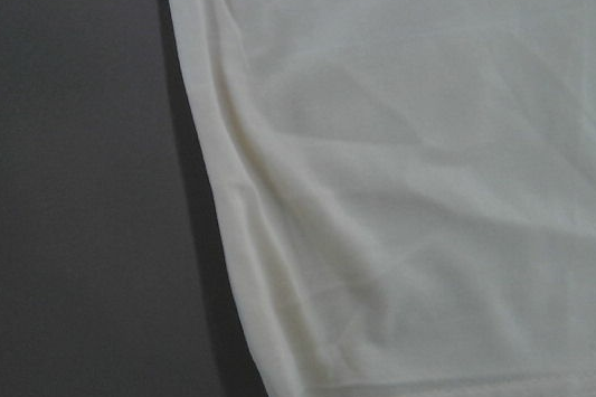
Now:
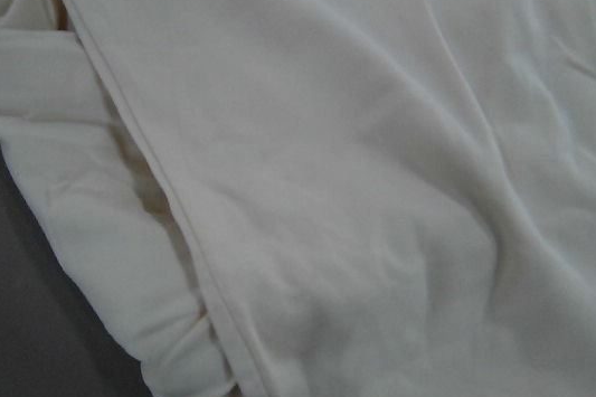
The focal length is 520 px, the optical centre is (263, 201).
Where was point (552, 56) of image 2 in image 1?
out of view
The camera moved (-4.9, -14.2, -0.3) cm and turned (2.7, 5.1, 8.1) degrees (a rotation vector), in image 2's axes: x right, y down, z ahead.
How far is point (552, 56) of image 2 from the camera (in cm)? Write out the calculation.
In image 1: out of view, so can't triangulate
Estimated depth: about 19.8 cm
